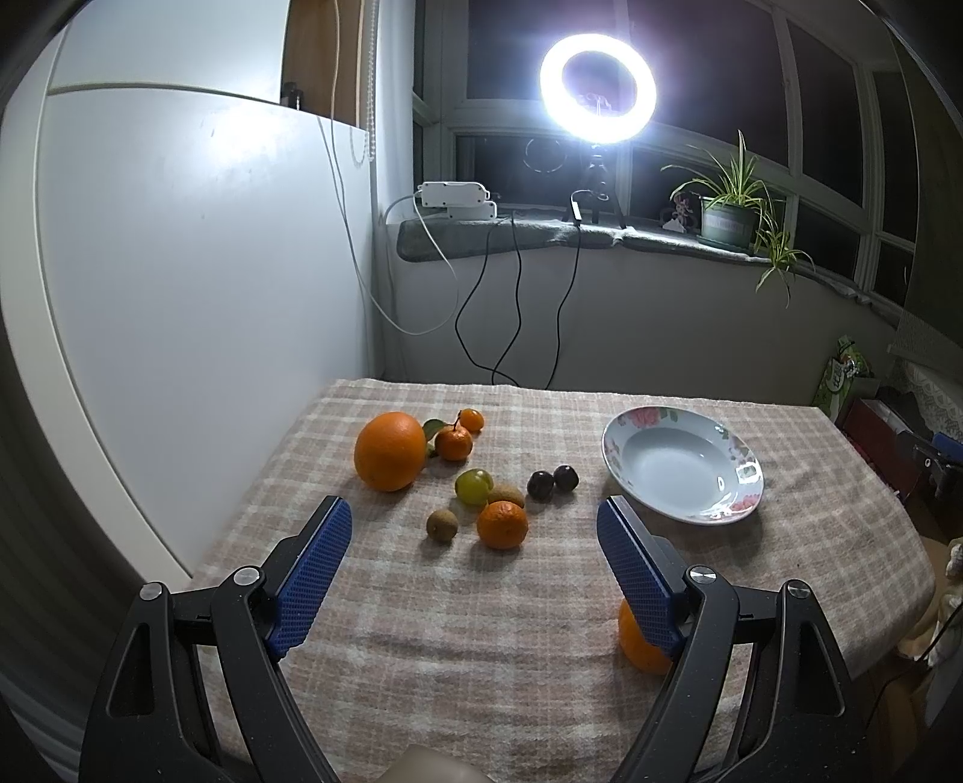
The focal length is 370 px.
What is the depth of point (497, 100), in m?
1.05
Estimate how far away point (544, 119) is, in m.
1.08
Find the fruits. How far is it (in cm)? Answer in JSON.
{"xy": [470, 475], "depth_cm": 32.1}
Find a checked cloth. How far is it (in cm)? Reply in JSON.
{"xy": [481, 632], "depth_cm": 21.4}
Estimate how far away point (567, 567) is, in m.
0.26
